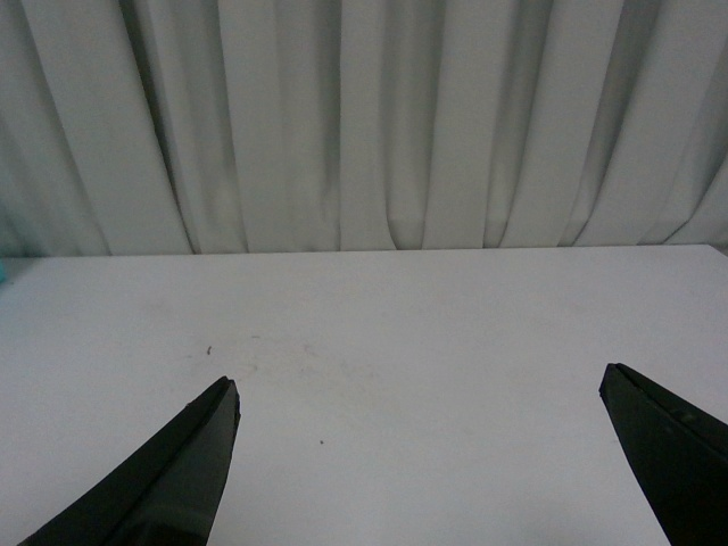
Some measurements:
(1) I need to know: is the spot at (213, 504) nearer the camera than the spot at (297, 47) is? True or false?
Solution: True
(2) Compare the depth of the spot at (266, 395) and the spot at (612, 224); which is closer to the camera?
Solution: In this photo, of the spot at (266, 395) and the spot at (612, 224), the one closer to the camera is the spot at (266, 395).
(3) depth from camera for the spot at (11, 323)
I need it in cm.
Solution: Judging by eye, the spot at (11, 323) is 56.6 cm from the camera.
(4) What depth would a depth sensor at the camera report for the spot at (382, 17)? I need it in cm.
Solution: The spot at (382, 17) appears at a camera distance of 49.7 cm.
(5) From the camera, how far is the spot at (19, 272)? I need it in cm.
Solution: The distance from the camera to the spot at (19, 272) is 67.7 cm.
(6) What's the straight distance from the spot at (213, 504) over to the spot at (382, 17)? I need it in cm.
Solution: The distance of the spot at (213, 504) from the spot at (382, 17) is about 53.1 cm.
